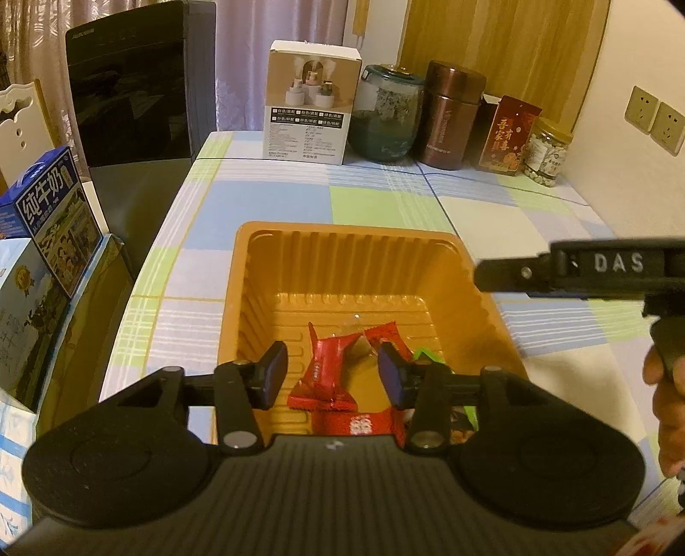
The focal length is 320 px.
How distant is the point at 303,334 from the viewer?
277 millimetres

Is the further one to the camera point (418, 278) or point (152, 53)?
point (152, 53)

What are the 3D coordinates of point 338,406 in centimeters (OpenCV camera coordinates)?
(0.4, 10.0, 22.1)

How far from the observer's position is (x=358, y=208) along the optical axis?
0.43m

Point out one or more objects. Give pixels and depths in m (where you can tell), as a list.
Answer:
- glass jar (388, 113)
- orange plastic tray (266, 274): 0.279 m
- white box (311, 105): 0.429 m
- small jar (546, 152): 0.548 m
- brown canister (450, 116): 0.487 m
- black appliance (137, 86): 0.507 m

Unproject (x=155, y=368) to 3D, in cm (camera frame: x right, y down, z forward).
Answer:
(-14.9, 8.1, 23.0)

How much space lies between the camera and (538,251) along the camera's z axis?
41.9 cm

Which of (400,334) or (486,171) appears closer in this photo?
(400,334)

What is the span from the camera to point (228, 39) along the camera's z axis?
1.05 metres

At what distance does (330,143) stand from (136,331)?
1.263 feet

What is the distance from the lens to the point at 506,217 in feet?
1.55

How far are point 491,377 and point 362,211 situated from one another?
358 mm

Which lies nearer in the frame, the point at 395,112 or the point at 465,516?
the point at 465,516

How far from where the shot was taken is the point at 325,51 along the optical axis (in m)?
0.39

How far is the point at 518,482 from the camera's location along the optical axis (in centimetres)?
4.2

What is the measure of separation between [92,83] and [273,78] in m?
0.48

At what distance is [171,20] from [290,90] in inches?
13.57

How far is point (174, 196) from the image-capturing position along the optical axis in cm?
72.4
